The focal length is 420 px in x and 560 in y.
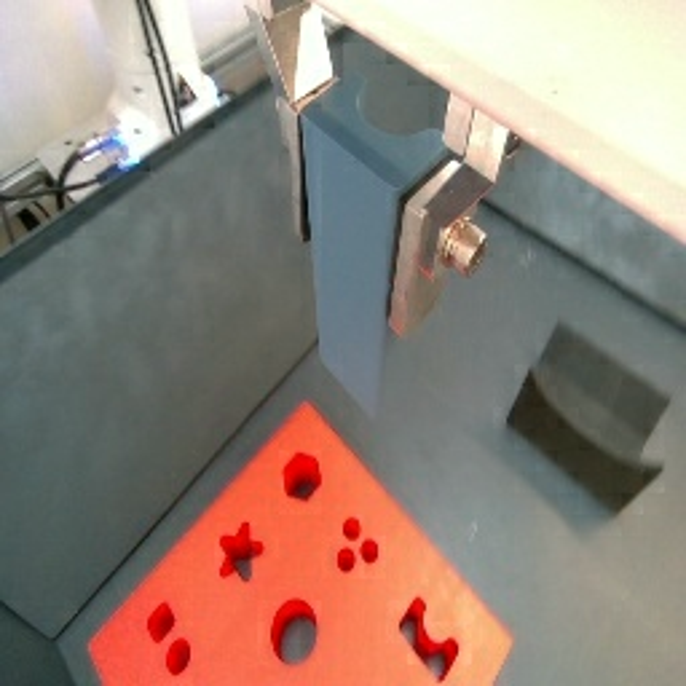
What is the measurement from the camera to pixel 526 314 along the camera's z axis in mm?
521

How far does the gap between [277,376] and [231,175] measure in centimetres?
17.0

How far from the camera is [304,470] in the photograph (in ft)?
1.315

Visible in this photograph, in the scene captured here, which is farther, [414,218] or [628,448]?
[628,448]

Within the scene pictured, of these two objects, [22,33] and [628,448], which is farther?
[22,33]

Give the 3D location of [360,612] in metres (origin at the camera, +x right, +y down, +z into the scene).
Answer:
(0.020, 0.155, 0.324)

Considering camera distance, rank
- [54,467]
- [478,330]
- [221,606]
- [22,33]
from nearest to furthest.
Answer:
[221,606], [54,467], [478,330], [22,33]

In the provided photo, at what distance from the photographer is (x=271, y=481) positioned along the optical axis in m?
0.376

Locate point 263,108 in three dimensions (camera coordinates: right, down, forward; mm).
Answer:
(-79, -198, 464)

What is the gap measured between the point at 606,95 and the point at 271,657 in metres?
0.333

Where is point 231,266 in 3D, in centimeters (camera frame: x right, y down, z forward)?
(-10.9, -6.3, 44.5)

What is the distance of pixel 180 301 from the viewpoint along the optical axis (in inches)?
16.44

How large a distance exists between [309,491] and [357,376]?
246 mm

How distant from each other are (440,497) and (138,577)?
0.965 feet

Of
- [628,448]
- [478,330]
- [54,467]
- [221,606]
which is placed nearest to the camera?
[221,606]

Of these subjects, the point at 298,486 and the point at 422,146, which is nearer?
the point at 422,146

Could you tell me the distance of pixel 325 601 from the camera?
0.329m

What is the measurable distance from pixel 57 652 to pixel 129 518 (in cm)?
9.5

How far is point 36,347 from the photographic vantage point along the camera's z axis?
35.3cm

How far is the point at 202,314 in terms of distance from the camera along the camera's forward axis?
0.429m

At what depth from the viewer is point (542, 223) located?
571 mm

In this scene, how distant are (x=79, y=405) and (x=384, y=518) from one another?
28.0 centimetres

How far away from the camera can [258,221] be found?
460mm
